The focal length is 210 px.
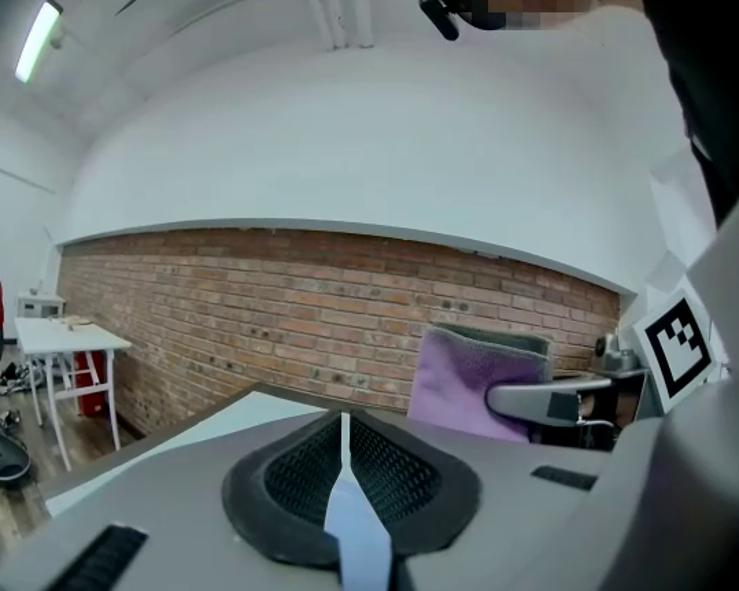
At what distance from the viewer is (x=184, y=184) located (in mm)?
752

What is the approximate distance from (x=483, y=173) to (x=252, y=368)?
125.6 cm

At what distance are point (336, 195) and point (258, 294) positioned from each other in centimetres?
52.6

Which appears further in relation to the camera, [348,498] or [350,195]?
[350,195]

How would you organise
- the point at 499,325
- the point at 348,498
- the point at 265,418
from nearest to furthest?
the point at 348,498 → the point at 265,418 → the point at 499,325

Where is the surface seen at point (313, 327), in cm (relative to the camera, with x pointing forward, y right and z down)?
(80.3, -22.6, 12.7)

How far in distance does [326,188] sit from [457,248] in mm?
580

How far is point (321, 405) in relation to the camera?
67.3cm

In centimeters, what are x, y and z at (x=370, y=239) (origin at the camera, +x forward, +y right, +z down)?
(85.5, 0.8, -23.6)

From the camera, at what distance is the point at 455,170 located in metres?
0.733

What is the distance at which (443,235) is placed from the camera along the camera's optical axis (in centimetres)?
71.3

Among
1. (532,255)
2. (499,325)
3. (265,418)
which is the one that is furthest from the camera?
(499,325)

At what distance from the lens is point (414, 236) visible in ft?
2.471

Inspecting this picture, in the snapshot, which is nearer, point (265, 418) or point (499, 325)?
point (265, 418)

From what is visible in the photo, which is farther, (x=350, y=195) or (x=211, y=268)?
(x=211, y=268)

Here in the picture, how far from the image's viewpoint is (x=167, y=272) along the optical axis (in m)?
0.833

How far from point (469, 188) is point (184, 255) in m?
1.384

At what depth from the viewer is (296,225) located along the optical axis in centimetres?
77.2

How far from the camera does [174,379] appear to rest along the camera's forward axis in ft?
2.471

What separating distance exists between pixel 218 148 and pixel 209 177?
0.615 feet

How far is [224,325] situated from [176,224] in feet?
1.952

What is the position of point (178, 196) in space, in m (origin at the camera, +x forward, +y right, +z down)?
(0.744, -0.949, -0.530)

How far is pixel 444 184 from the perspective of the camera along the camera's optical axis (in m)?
0.728
